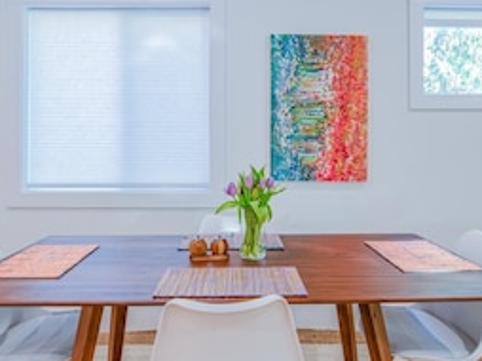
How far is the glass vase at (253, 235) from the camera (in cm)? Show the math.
Endpoints: (252, 209), (252, 261)
Real size ≈ 21.0 cm
Apparent size = 261 - 209 = 52 px
Focal length ≈ 480 px
Distance from the camera = focal length · real size / apparent size = 480 · 21.0 / 52 = 193.8 cm
